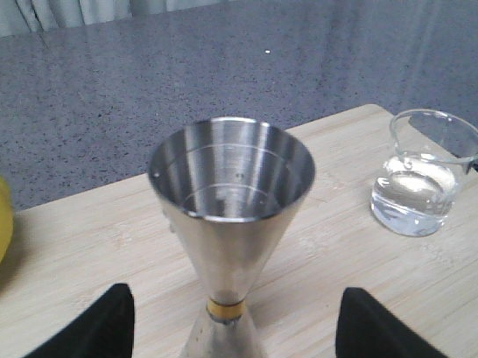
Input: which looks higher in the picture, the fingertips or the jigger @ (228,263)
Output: In the picture, the jigger @ (228,263) appears higher than the fingertips.
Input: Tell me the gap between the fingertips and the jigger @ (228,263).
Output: Around 1.4 centimetres to the jigger @ (228,263).
